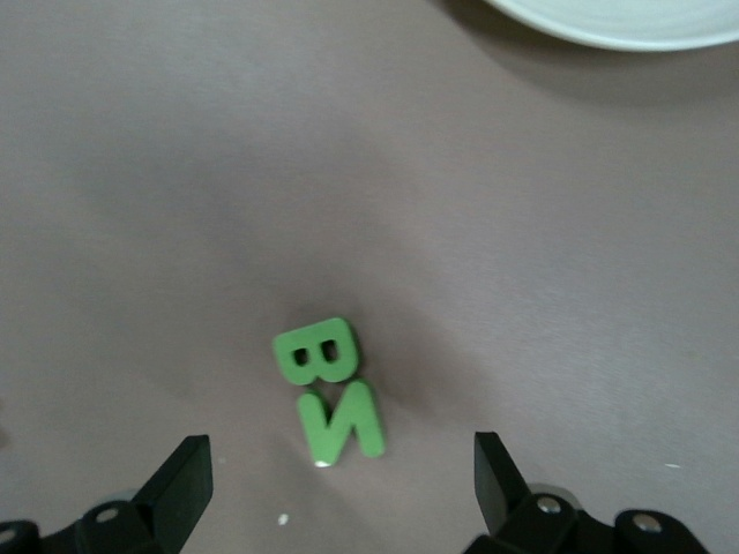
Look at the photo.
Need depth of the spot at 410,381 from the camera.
7.2 inches
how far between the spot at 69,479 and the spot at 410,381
6.2 inches
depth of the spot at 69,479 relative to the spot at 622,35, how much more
1.9 inches
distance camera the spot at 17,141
7.4 inches
